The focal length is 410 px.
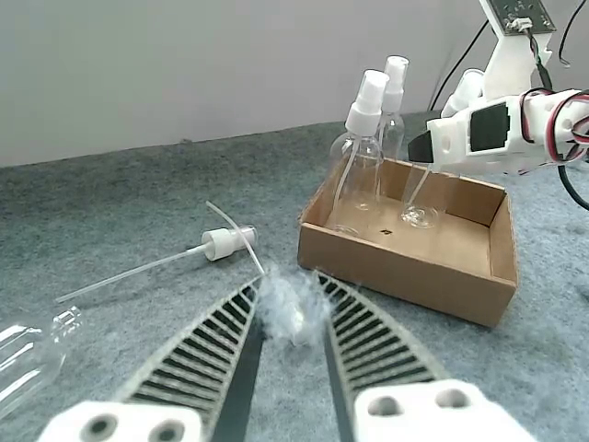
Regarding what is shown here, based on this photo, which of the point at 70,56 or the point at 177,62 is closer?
the point at 70,56

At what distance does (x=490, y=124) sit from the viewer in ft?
0.80

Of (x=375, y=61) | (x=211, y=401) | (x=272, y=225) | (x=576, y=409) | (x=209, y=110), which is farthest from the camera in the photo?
(x=375, y=61)

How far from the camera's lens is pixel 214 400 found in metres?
0.09

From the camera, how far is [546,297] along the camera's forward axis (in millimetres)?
331

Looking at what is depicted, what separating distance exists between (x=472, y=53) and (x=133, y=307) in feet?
2.11

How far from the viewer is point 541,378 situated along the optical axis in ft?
0.87

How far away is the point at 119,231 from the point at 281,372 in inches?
7.32

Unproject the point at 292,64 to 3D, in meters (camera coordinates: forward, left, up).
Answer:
(0.512, 0.004, 0.195)

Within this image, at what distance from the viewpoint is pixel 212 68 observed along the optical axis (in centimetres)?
46.3

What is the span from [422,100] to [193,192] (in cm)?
43.8

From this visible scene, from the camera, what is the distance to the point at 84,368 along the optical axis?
0.24 m

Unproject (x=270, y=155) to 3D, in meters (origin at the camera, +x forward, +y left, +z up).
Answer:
(0.488, 0.030, 0.080)

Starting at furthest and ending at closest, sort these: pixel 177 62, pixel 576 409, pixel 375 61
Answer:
1. pixel 375 61
2. pixel 177 62
3. pixel 576 409

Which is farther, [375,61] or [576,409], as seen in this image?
[375,61]

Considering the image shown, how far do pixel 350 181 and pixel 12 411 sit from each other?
0.26 metres

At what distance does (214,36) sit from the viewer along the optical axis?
446 mm

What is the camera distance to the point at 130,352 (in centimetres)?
25.1

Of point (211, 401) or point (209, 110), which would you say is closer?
point (211, 401)

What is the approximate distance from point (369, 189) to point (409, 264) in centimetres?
7.7

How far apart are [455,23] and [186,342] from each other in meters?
0.66

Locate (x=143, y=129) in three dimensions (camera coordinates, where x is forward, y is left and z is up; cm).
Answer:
(45.9, 16.8, 10.3)

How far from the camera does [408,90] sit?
25.27 inches
